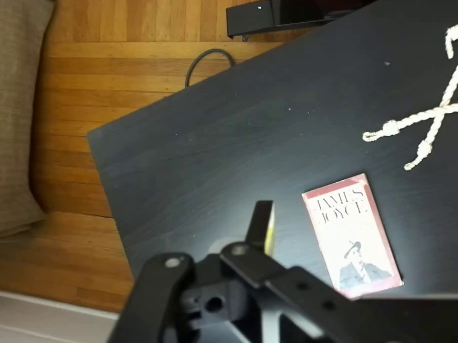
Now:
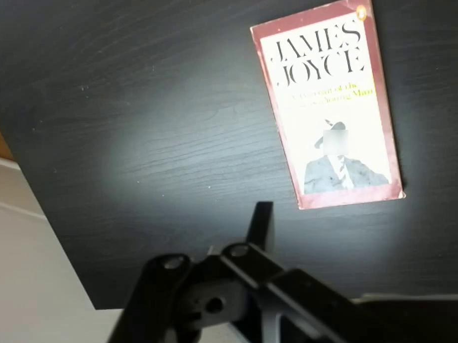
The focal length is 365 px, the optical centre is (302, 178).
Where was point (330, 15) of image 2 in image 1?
[345, 185]
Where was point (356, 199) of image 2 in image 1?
[373, 289]
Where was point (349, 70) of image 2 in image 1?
[359, 212]
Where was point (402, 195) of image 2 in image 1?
[401, 283]
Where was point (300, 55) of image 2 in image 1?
[331, 206]
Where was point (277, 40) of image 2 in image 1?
[317, 199]
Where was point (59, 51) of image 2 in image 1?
[182, 215]
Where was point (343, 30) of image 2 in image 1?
[353, 191]
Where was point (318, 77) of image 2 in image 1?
[342, 217]
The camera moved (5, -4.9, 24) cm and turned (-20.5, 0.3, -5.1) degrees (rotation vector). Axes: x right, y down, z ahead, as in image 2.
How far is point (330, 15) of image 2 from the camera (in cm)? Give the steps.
In image 1: (345, 185)
Lens distortion: small
Corrected for the turn = (345, 185) rotated by (20.5, -0.3, 5.1) degrees = (351, 54)
Parallax in y = 54 - 15 = 39 px
Pixels from centre = 54 - 178 = -124 px
Depth = (focal length * move down - pixels from centre * move ahead) / parallax = (365 * (-4.9) - (-124) * 24) / 39 = (-1788.5 - (-2976)) / 39 = 1187.5 / 39 = 30.4 cm
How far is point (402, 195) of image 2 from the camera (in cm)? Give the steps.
In image 1: (401, 283)
Lens distortion: small
Corrected for the turn = (401, 283) rotated by (20.5, -0.3, 5.1) degrees = (391, 158)
Parallax in y = 158 - 195 = -37 px
Pixels from centre = 158 - 178 = -20 px
Depth = (focal length * move down - pixels from centre * move ahead) / parallax = (365 * (-4.9) - (-20) * 24) / (-37) = (-1788.5 - (-480)) / (-37) = -1308.5 / (-37) = 35.4 cm
